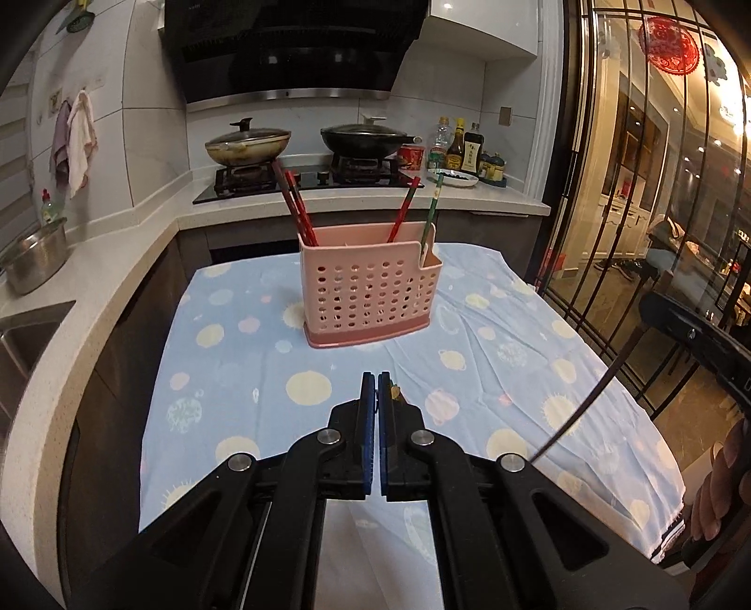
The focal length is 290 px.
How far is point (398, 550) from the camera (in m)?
0.185
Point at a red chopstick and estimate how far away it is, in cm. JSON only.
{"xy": [416, 180], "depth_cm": 36.6}
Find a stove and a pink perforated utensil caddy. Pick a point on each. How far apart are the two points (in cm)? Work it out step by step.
Stove: at (345, 172), depth ≈ 98.2 cm
Pink perforated utensil caddy: at (366, 289), depth ≈ 35.2 cm
Difference in the image plane ≈ 47.8 cm
Depth difference = 98.2 - 35.2 = 63.0 cm
Distance = √(difference in the image plane² + depth difference²) = √(47.8² + 63.0²) = 79.1 cm
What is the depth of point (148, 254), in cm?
47.9
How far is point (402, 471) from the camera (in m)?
0.069
